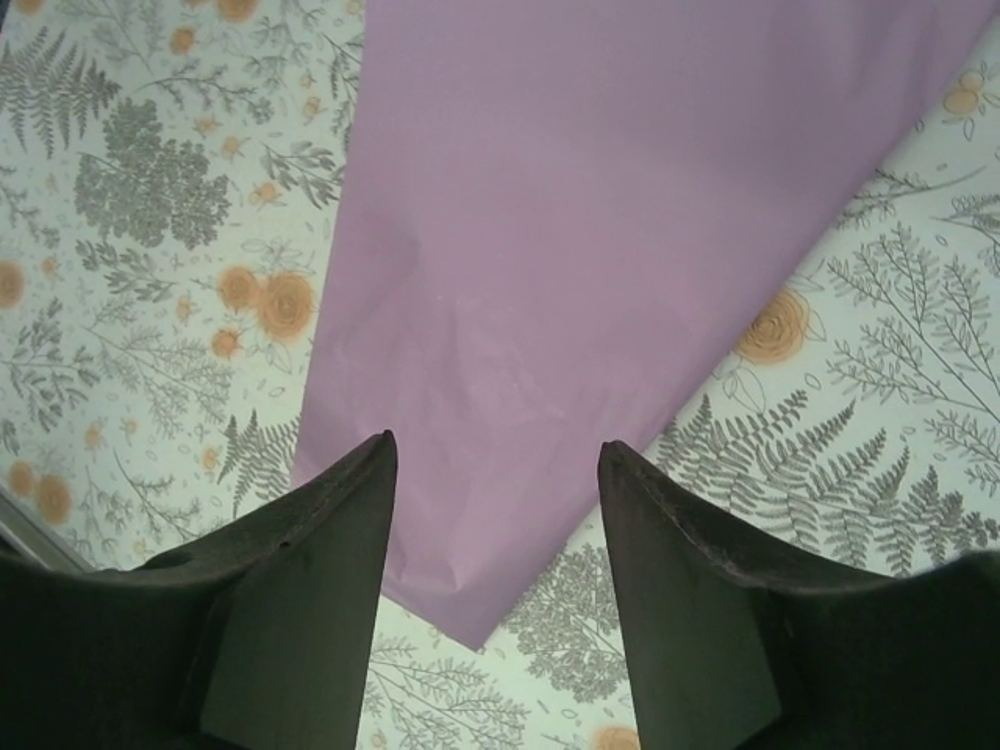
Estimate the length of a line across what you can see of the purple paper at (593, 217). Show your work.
True size: about 25.7 cm
Opposite edges: (367, 30), (737, 335)
Size in the image = sqrt((737 - 367)^2 + (335 - 30)^2) = 480 px
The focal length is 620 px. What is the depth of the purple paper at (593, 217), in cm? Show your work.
Depth = focal length * true size / size in the image = 620 * 25.7 / 480 = 33.2 cm
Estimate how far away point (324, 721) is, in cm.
9.1
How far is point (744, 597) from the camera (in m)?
0.060
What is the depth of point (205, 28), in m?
0.428
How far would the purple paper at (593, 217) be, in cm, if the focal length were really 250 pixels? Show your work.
Depth = focal length * true size / size in the image = 250 * 25.7 / 480 = 13.4 cm
